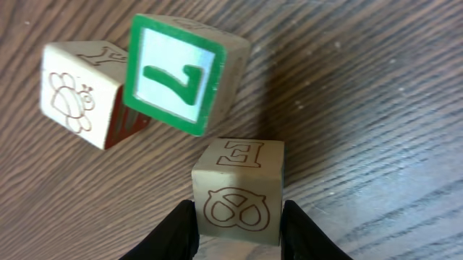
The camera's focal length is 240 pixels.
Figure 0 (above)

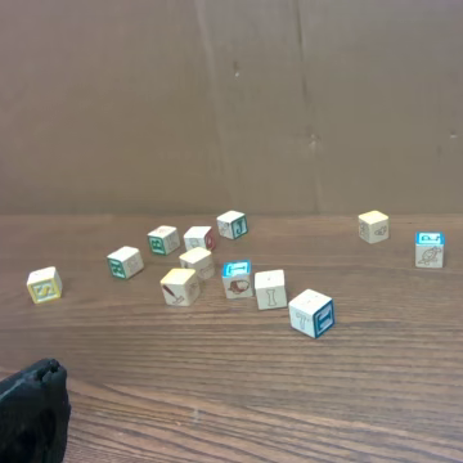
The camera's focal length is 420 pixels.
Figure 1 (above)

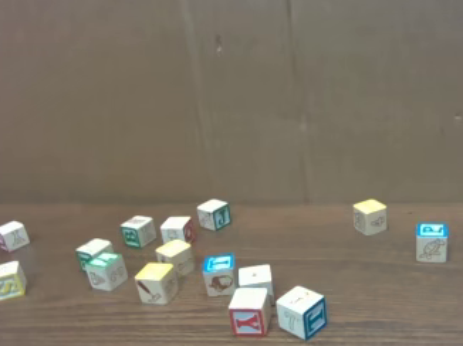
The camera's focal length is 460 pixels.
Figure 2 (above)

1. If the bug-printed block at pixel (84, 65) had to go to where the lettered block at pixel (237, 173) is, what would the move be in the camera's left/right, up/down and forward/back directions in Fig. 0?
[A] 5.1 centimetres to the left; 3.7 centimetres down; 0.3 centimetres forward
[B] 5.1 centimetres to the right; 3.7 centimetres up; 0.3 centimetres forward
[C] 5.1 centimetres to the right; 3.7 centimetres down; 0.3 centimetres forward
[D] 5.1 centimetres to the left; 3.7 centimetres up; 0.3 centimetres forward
C
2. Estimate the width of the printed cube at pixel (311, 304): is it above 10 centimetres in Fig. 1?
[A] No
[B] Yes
A
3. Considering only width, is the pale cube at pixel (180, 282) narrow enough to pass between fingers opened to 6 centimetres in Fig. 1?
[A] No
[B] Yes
B
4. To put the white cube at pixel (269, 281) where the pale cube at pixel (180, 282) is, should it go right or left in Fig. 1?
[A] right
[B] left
B
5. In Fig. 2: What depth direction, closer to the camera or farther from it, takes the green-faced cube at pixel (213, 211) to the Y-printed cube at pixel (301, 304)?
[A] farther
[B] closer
B
